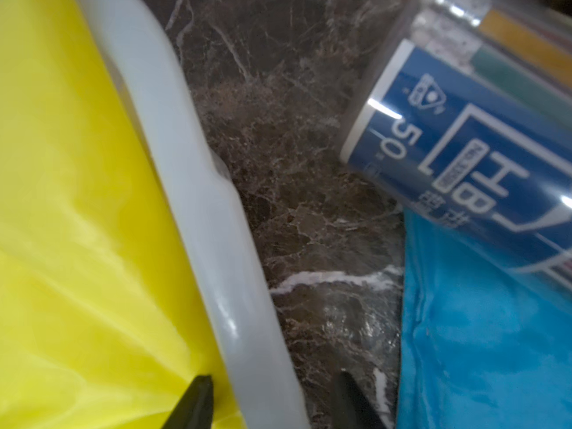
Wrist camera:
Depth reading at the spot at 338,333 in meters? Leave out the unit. 0.175
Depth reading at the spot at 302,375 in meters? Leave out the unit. 0.185
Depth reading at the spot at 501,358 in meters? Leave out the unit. 0.139
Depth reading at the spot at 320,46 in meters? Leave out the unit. 0.156
